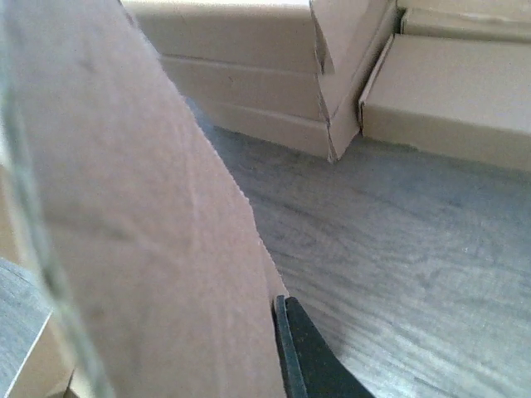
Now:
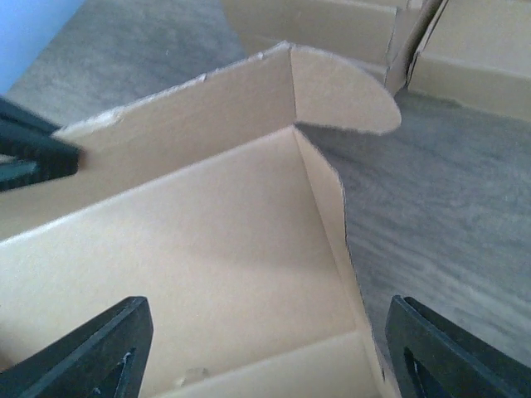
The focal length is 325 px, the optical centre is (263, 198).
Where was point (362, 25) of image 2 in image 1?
[290, 88]
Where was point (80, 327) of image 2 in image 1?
on the gripper
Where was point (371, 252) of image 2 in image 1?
[326, 314]
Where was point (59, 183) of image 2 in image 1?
out of view
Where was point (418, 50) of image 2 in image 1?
[362, 101]
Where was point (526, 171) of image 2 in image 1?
[486, 218]
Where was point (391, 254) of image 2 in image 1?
[346, 316]
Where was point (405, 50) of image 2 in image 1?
[347, 102]
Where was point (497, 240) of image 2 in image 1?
[457, 298]
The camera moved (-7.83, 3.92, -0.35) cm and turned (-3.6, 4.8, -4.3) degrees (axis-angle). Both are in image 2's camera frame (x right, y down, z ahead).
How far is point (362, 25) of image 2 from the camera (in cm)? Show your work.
Same point in image 1: (290, 88)
Lens distortion: small
With the camera's turn undone = (290, 88) rotated by (3.6, -4.8, 4.3) degrees = (272, 67)
Shift in x = 272 - 362 = -90 px
Pixels from centre = 272 - 263 = 9 px
Depth = (focal length · move right - pixels from centre · move ahead) / shift = (325 · (-7.83) - 9 · (-0.35)) / (-90) = (-2544.75 - (-3.15)) / (-90) = -2541.6 / (-90) = 28.2 cm
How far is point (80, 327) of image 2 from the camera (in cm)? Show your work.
Same point in image 1: it moves with the camera, so can't triangulate
Depth by eye ≈ 7.3 cm
